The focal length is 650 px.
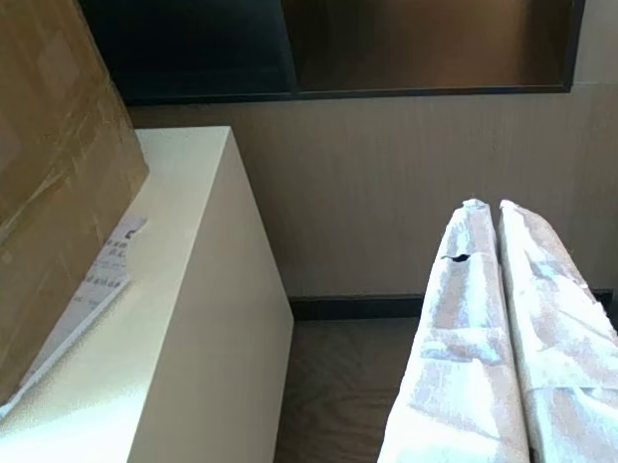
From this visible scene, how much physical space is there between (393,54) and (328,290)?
35.2 centimetres

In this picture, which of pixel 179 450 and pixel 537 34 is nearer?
pixel 179 450

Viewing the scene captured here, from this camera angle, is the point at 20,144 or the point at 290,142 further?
the point at 290,142

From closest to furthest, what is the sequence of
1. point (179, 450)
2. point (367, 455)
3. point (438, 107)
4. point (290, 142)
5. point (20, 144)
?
point (20, 144), point (179, 450), point (438, 107), point (290, 142), point (367, 455)

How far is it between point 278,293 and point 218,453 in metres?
0.248

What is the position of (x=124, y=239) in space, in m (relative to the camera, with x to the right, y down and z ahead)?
(-0.134, 0.007, 0.521)

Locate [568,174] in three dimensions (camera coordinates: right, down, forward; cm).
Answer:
(30.2, -6.8, 71.0)

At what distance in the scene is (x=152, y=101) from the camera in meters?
0.712

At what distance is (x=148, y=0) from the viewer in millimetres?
640

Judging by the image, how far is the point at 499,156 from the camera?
0.706 meters

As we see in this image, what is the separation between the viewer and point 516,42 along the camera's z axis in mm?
687

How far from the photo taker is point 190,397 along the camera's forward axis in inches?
19.23

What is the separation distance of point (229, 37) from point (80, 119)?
0.754 feet

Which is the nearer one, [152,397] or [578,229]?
[152,397]

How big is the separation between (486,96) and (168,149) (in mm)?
316

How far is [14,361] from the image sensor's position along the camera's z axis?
43.5 cm

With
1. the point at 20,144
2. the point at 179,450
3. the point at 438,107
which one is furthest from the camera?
the point at 438,107

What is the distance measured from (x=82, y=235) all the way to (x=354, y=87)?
31.2 centimetres

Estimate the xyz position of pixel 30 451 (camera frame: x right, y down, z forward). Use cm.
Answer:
(-15.9, 13.0, 40.8)

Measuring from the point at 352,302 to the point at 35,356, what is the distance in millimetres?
527

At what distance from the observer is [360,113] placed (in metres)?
0.690

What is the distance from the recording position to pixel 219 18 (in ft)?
2.104

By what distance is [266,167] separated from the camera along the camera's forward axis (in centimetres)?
76.2
